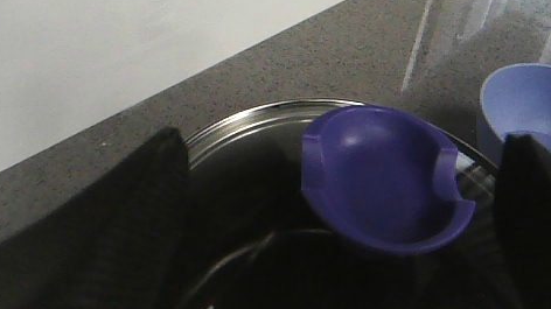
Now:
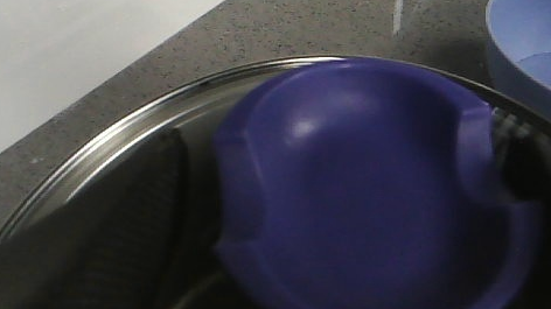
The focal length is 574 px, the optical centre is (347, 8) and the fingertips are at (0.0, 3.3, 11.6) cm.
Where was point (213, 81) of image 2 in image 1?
[282, 105]
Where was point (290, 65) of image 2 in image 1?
[336, 104]
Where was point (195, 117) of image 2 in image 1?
[271, 125]
